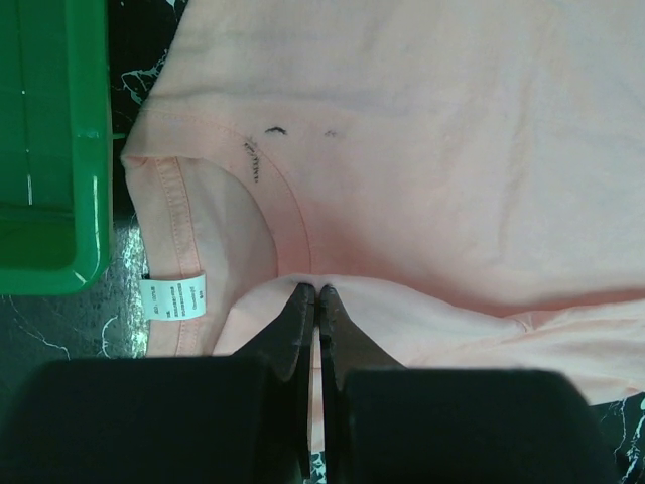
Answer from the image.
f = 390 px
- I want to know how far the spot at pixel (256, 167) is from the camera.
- 8.7 inches
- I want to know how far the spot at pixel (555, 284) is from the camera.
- 12.0 inches
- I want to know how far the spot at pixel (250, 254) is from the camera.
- 9.2 inches
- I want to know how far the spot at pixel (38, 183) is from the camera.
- 7.6 inches
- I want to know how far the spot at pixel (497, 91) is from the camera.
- 9.7 inches
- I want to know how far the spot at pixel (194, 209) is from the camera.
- 8.5 inches
